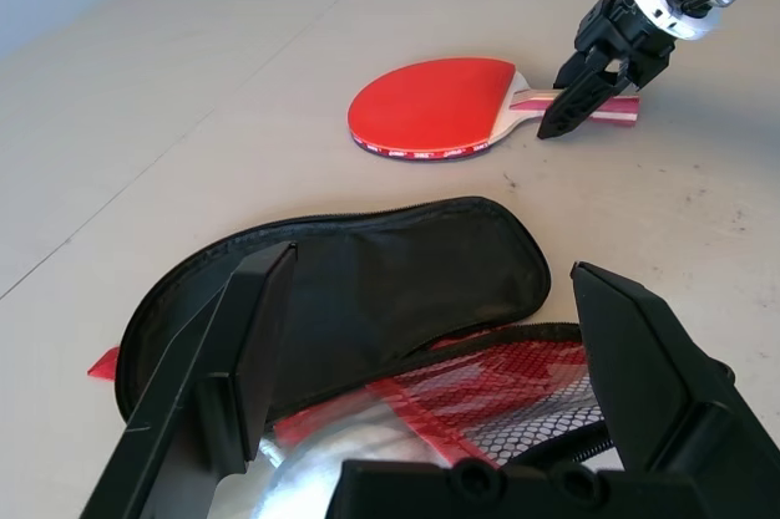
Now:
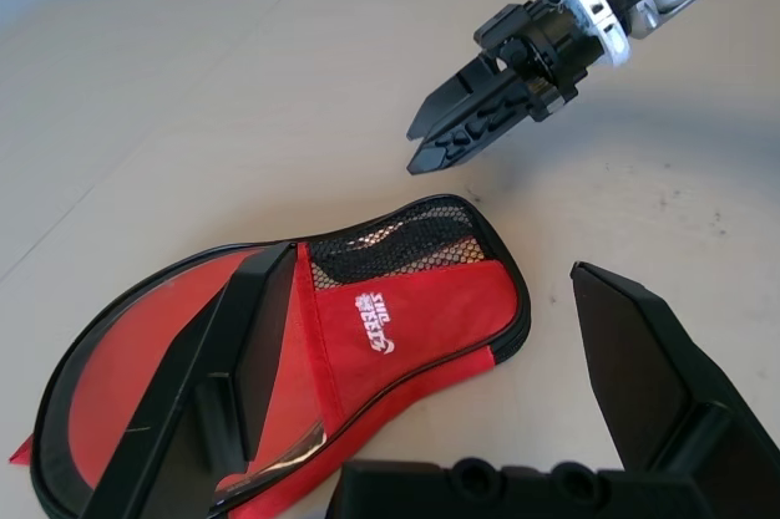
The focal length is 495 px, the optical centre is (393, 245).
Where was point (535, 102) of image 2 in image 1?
moved
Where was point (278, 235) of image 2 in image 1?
[326, 212]
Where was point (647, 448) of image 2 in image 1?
on the gripper
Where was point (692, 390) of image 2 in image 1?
on the gripper
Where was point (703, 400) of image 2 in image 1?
on the gripper
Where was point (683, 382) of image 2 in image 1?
on the gripper
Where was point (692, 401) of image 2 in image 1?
on the gripper
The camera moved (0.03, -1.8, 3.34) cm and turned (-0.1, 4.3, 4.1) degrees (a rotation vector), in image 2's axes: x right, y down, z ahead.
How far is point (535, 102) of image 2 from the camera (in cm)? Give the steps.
In image 1: it moved, so can't triangulate
Estimated depth ≈ 26.5 cm
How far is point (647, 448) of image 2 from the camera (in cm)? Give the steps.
In image 1: it moves with the camera, so can't triangulate
Estimated depth ≈ 8.9 cm
